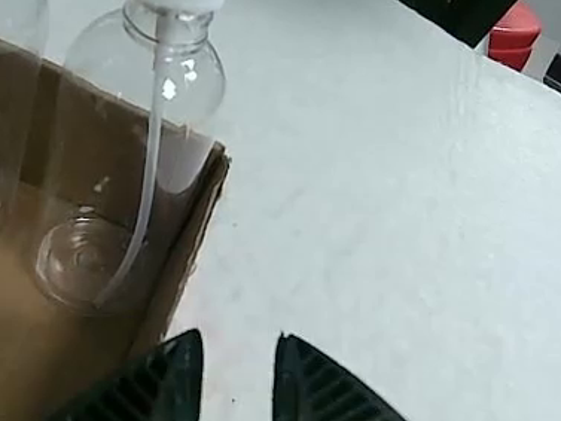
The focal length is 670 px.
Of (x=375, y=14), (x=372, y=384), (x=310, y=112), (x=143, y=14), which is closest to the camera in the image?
(x=143, y=14)

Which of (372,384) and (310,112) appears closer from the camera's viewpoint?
(372,384)

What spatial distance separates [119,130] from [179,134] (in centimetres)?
1.5

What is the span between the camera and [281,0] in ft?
1.254

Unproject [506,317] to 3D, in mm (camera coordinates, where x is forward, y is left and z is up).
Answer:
(295, -96, -46)

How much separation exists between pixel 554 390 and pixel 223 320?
0.141m

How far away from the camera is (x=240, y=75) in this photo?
327mm

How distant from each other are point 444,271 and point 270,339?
0.317 feet

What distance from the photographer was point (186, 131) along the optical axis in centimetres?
16.9

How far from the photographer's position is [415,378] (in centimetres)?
25.4

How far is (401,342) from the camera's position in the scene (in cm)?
26.2

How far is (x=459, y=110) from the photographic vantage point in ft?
1.256

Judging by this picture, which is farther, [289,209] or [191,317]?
[289,209]

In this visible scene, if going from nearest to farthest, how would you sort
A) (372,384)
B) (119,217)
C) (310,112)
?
(119,217) < (372,384) < (310,112)

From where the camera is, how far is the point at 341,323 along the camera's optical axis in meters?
0.256

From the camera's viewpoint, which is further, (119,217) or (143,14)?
(119,217)

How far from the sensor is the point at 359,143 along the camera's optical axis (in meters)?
0.331

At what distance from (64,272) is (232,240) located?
0.072 meters

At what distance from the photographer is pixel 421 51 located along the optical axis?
40.7 centimetres

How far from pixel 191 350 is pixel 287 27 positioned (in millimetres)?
268

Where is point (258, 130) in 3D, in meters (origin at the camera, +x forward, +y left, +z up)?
(0.308, 0.010, 0.036)

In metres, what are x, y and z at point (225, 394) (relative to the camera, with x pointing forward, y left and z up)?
(0.218, 0.018, -0.060)

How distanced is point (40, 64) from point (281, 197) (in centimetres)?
12.2
